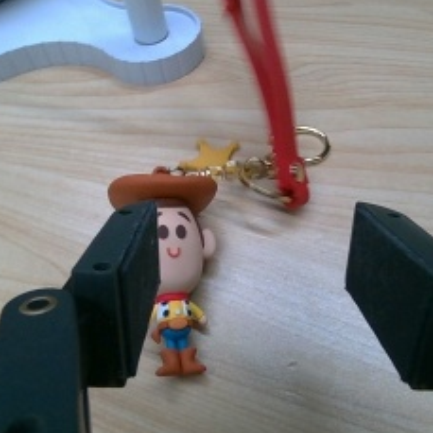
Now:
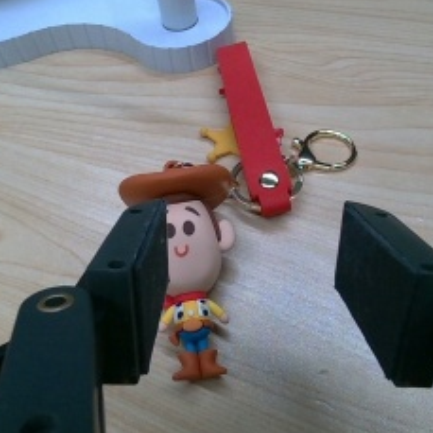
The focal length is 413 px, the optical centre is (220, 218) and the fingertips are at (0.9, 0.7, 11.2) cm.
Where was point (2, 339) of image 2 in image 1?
out of view
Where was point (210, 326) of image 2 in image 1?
[194, 325]
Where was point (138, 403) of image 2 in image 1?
[118, 402]
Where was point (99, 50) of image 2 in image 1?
[74, 66]
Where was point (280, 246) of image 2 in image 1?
[252, 248]
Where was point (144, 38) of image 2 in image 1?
[117, 53]
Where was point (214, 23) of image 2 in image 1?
[184, 35]
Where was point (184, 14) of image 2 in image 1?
[154, 28]
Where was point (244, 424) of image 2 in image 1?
[220, 417]
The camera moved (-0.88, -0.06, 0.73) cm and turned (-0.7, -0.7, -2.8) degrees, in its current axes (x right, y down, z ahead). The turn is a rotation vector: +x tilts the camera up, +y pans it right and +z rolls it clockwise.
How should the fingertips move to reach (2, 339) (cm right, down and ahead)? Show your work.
In image 1: out of view, so can't triangulate
Estimated depth ≈ 14.2 cm
Right of the camera = (x − centre x) × depth / focal length = (2 − 220) × 14.2 / 413 = -7.5 cm
Down from the camera = (y − centre y) × depth / focal length = (339 − 218) × 14.2 / 413 = 4.2 cm
From the fingertips = (right, down, depth) − fingertips = (-7.5, 4.2, 14.2) − (0.9, 0.7, 11.2) = (-8.4, 3.5, 3.0) cm
If I closed now, would that point be between the fingertips? no
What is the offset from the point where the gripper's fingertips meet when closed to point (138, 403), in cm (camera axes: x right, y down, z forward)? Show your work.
In image 1: (118, 402)
Lens distortion: small
Without the rotation = (118, 402) rotated by (0.7, 0.7, 2.8) degrees = (115, 390)
Disparity in x = 115 − 138 = -23 px
Pixels from centre = 115 − 220 = -105 px
Depth = (focal length × move right − pixels from centre × move ahead) / disparity = (413 × (-0.88) − (-105) × 0.73) / (-23) = (-363.44 − (-76.65)) / (-23) = -286.79 / (-23) = 12.5 cm
Right of the camera = (x − centre x) × depth / focal length = (138 − 220) × 12.5 / 413 = -2.5 cm
Down from the camera = (y − centre y) × depth / focal length = (403 − 218) × 12.5 / 413 = 5.6 cm
From the fingertips = (right, down, depth) − fingertips = (-2.5, 5.6, 12.5) − (0.9, 0.7, 11.2) = (-3.4, 4.9, 1.3) cm
If I closed now, would that point be between the fingertips? no
